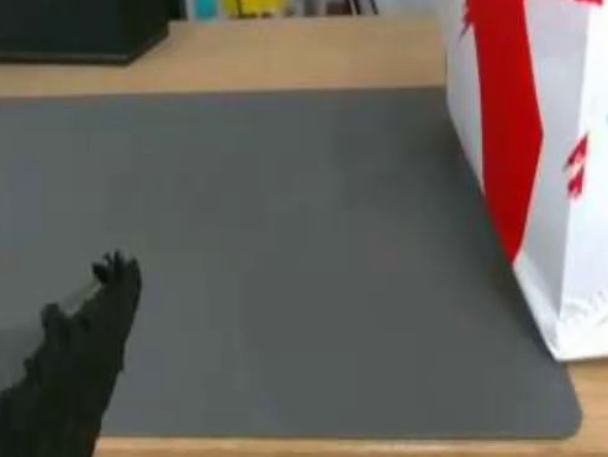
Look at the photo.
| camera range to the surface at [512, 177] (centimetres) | 31 |
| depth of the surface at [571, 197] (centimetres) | 27 |
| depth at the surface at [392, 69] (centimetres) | 66 |
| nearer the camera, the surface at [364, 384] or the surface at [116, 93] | surface at [364, 384] |
